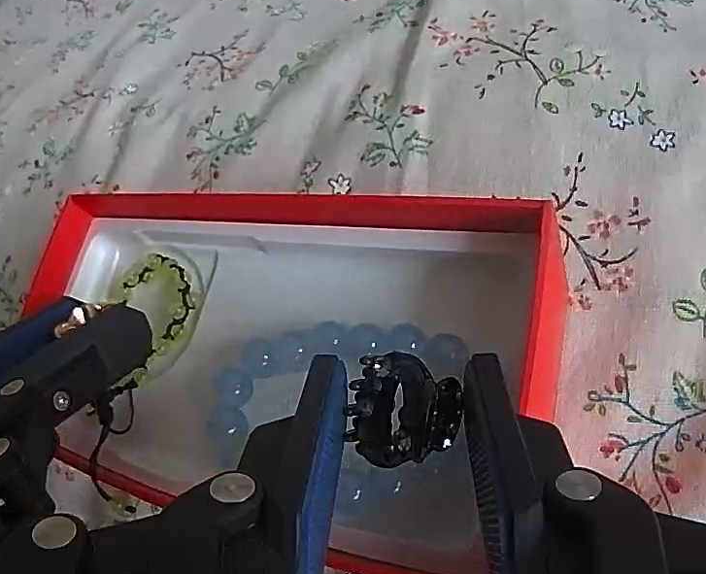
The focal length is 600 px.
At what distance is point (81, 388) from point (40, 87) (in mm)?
309

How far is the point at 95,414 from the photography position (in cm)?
19.0

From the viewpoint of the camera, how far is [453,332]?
150 millimetres

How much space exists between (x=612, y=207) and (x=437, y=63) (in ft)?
0.328

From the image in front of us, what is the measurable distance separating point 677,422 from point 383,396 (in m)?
0.097

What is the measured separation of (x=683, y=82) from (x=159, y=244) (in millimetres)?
207

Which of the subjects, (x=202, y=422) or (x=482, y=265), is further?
(x=202, y=422)

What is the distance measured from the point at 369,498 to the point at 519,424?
2.29 inches

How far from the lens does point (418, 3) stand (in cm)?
27.8

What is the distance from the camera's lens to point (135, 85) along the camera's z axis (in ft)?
1.065

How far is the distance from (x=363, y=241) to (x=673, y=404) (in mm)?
105

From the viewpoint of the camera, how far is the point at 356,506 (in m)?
0.141

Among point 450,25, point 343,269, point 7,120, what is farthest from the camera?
point 7,120

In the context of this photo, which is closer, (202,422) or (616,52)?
(202,422)

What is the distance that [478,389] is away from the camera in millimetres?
107

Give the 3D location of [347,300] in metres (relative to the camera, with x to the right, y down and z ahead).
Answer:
(-0.002, 0.004, 0.170)

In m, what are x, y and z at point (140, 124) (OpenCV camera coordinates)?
(-0.114, -0.083, 0.294)

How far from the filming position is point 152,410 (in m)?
0.184

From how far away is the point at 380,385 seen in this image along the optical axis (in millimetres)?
124

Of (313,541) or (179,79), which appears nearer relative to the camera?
(313,541)

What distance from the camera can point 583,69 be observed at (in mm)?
211

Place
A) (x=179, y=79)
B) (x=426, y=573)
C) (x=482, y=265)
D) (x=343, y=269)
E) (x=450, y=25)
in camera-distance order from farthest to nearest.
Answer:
1. (x=179, y=79)
2. (x=450, y=25)
3. (x=343, y=269)
4. (x=482, y=265)
5. (x=426, y=573)

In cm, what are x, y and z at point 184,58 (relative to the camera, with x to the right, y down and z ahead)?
(-10.2, -13.2, 32.5)
